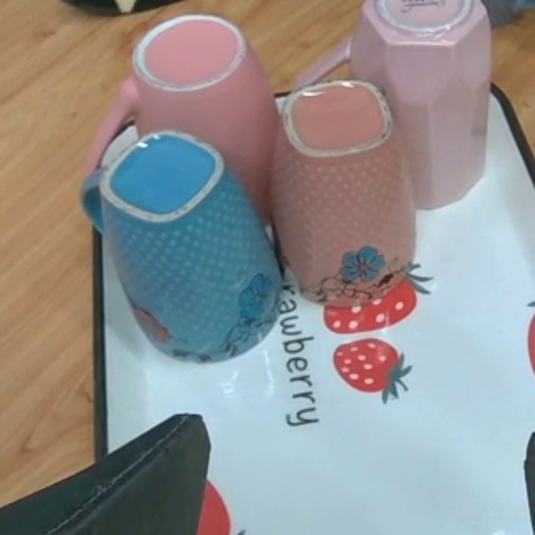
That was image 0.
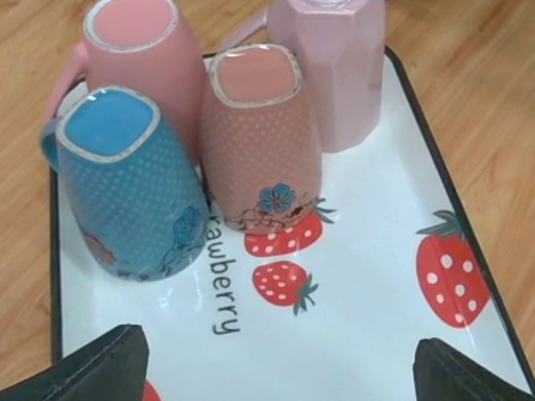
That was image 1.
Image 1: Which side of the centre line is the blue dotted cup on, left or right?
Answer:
Left
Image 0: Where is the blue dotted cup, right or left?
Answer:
Left
